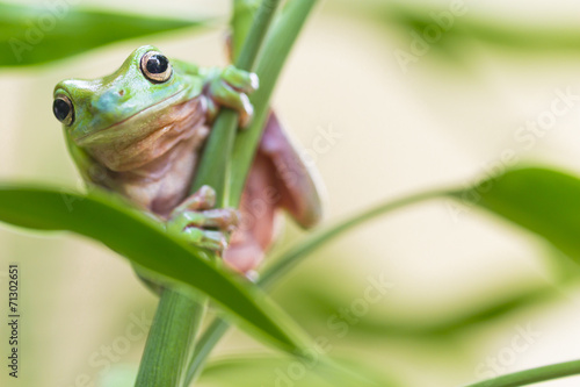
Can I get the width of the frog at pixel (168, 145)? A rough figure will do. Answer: That'd be about 0.04 meters.
